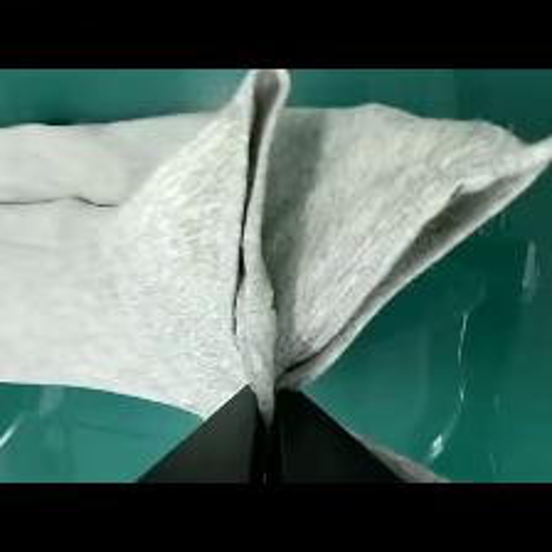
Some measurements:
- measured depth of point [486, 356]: 11 inches
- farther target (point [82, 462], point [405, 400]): point [82, 462]
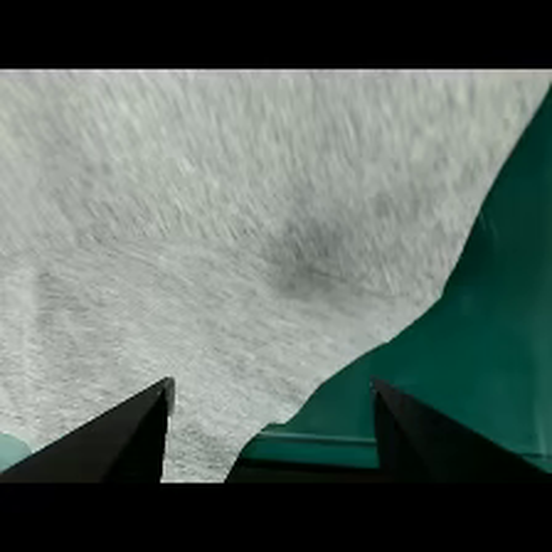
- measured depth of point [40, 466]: 4 inches
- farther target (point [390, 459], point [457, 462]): point [390, 459]
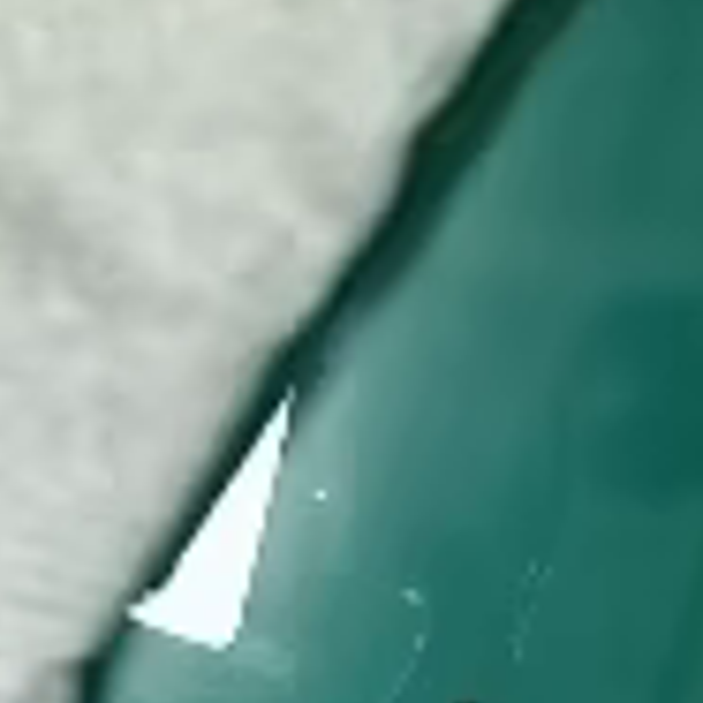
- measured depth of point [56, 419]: 11 inches
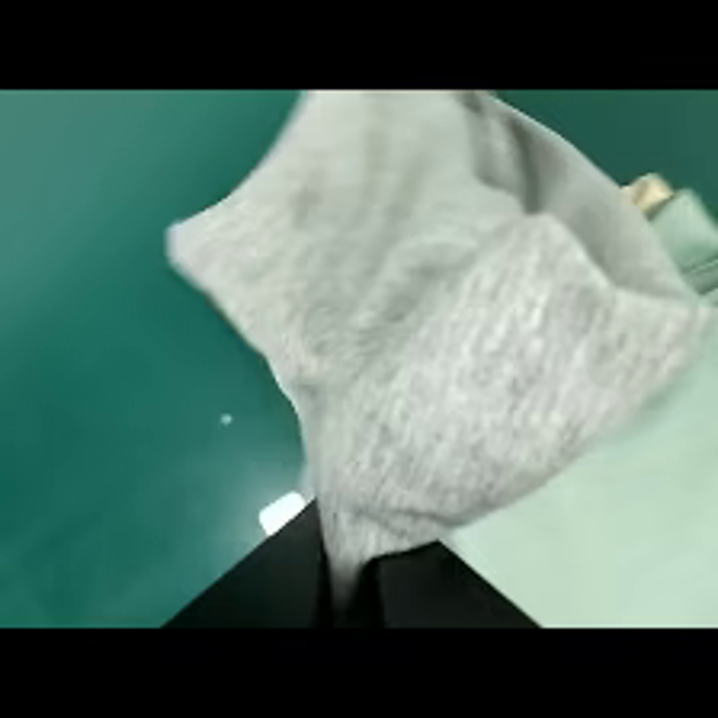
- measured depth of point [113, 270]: 16 inches
